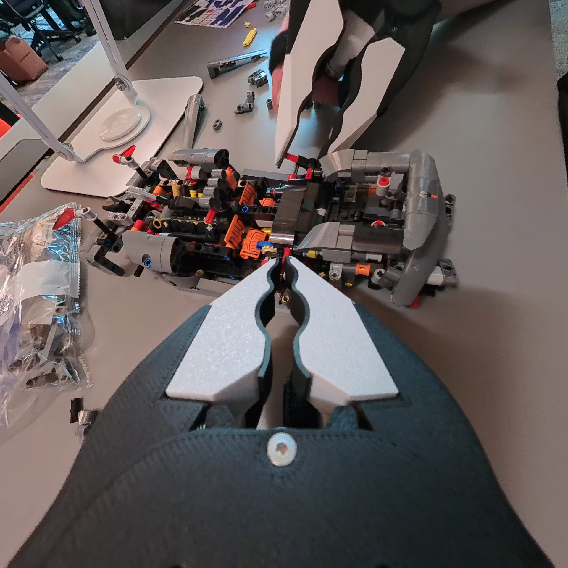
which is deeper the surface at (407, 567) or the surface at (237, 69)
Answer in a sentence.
The surface at (237, 69) is further away.
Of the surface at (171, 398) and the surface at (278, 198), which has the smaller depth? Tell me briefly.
the surface at (171, 398)
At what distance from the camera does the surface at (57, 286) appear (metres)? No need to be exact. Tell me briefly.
Somewhere near 0.21 meters.
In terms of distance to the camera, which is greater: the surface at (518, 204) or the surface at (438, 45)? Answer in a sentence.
The surface at (438, 45) is further.
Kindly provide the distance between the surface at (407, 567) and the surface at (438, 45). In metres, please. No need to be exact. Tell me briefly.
About 0.41 meters apart.
